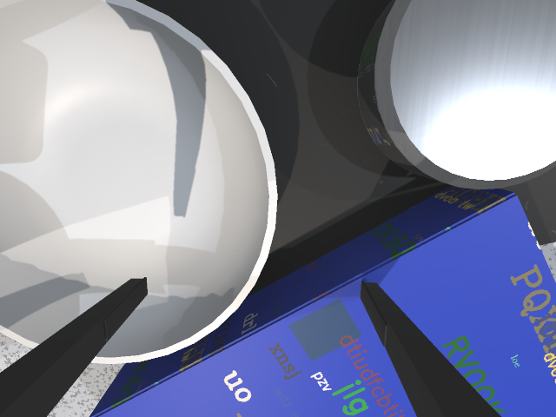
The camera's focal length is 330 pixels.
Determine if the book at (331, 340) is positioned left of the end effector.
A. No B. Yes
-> A
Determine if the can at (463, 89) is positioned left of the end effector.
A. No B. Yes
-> A
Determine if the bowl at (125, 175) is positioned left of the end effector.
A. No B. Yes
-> B
